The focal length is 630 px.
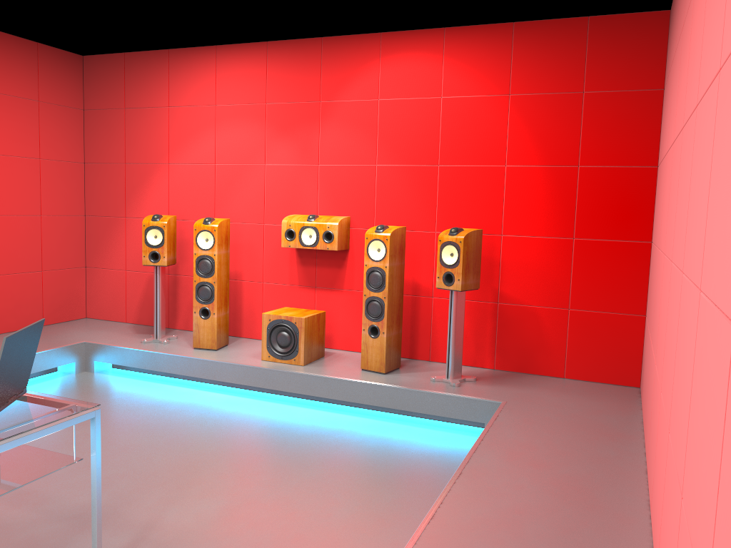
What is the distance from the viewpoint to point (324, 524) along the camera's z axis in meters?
2.84

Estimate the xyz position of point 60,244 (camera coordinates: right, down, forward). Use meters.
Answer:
(-2.83, -0.27, 5.86)

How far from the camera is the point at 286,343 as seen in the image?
15.3 feet

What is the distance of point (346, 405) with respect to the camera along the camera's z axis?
4542 millimetres

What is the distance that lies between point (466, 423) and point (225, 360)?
1.82 m

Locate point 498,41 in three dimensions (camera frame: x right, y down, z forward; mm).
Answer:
(946, -1657, 4499)

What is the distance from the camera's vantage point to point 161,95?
565cm

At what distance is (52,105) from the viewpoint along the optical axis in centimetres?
568

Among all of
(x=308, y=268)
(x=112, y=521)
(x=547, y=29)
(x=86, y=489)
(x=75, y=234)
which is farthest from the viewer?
(x=75, y=234)

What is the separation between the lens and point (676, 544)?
1.56 m

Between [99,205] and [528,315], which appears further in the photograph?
[99,205]

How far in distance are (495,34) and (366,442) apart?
2.95 meters

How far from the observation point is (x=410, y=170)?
15.8 feet

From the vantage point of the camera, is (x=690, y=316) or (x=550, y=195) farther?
(x=550, y=195)

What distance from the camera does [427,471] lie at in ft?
11.3

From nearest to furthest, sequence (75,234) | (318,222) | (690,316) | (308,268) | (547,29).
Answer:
1. (690,316)
2. (547,29)
3. (318,222)
4. (308,268)
5. (75,234)

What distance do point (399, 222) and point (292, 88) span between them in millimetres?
1427

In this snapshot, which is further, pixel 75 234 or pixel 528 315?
pixel 75 234

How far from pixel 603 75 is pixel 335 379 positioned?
2.74 meters

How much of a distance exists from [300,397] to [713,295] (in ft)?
12.2

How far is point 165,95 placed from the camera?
18.5ft

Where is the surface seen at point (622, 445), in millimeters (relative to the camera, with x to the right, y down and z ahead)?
(1317, 878, 3239)

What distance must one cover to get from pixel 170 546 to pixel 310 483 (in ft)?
2.70
